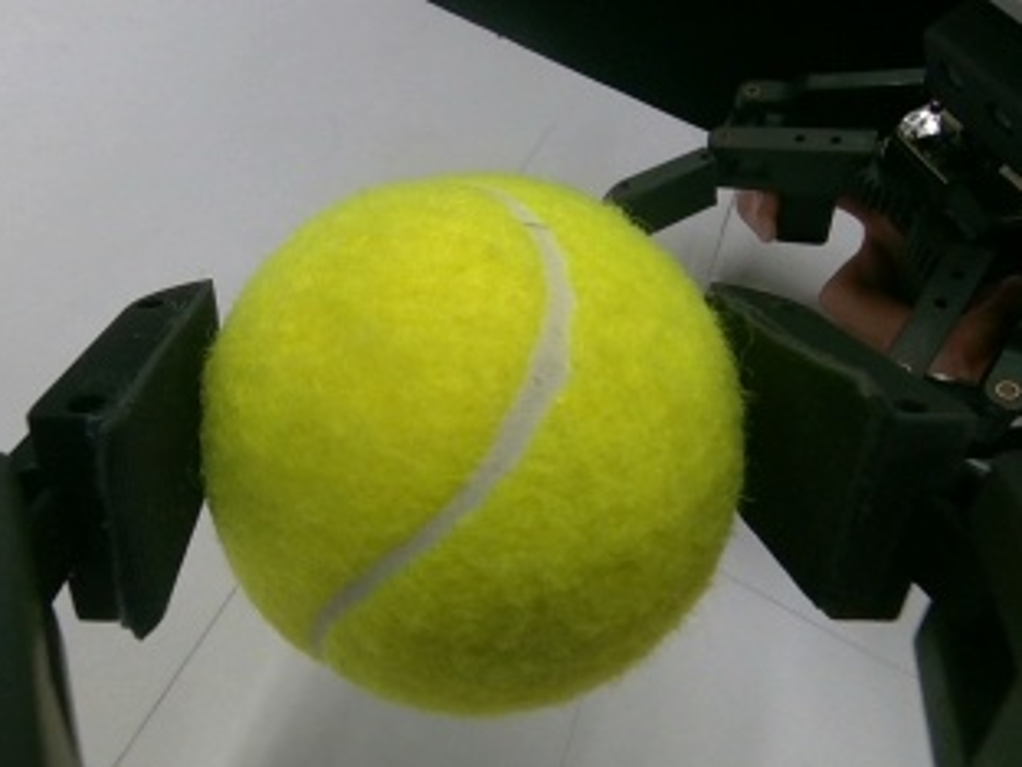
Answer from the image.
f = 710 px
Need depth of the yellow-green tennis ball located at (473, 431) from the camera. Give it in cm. Looks like 7.1 cm.
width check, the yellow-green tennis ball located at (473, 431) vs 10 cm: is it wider no
